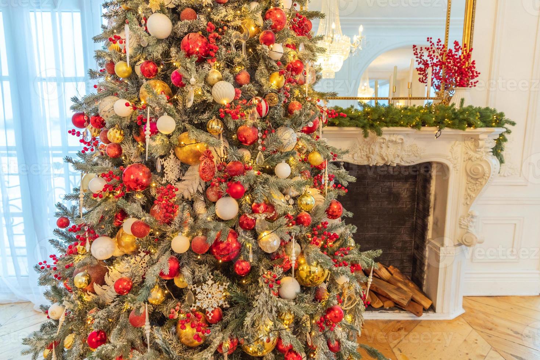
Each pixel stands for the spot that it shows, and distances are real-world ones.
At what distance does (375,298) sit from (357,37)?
6.30 ft

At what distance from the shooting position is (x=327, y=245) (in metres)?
1.37

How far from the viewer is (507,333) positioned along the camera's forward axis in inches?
89.3

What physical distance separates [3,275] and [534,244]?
4.17 m

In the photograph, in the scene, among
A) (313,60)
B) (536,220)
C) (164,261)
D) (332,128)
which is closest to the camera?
(164,261)

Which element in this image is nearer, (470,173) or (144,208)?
(144,208)

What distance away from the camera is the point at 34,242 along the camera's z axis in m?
2.53

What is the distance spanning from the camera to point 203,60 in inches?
47.8

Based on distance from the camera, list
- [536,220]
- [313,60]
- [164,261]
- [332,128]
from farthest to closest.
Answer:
[536,220] → [332,128] → [313,60] → [164,261]

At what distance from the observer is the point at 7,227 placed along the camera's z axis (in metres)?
2.50

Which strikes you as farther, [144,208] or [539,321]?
[539,321]

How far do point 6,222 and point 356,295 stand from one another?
2533 mm

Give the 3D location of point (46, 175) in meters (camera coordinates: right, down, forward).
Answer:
(-1.62, -0.03, 2.46)

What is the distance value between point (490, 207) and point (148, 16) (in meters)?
2.73

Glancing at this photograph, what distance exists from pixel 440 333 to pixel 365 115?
5.08 feet

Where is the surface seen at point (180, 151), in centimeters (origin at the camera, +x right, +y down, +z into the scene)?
(-31, -10, 117)

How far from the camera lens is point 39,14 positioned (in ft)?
7.59

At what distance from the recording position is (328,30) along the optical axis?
2.37 metres

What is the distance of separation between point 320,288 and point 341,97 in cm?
153

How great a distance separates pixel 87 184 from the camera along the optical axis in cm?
134

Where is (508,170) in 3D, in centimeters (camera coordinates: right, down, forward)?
(185, -8, 265)

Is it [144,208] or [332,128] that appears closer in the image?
[144,208]

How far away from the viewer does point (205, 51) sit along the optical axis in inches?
45.6
